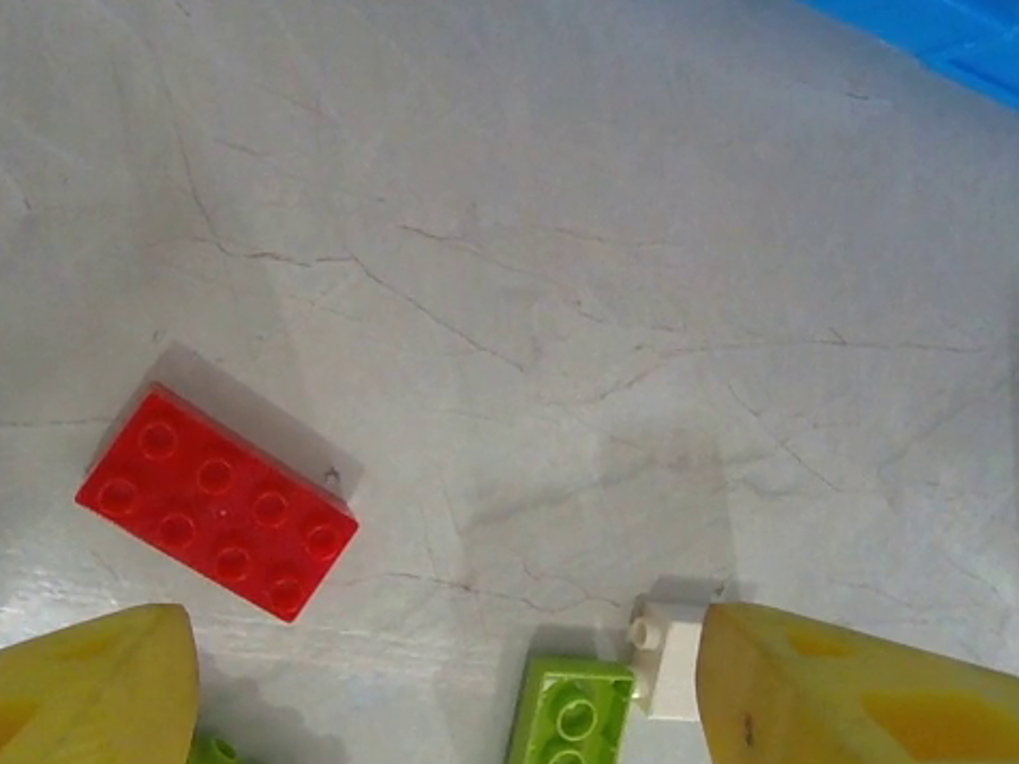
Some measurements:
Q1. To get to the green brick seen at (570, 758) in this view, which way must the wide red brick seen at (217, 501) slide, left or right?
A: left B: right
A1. B: right

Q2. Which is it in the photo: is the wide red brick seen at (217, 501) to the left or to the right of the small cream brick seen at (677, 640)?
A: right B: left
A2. B: left

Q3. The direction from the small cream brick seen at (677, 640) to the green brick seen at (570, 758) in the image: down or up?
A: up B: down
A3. B: down

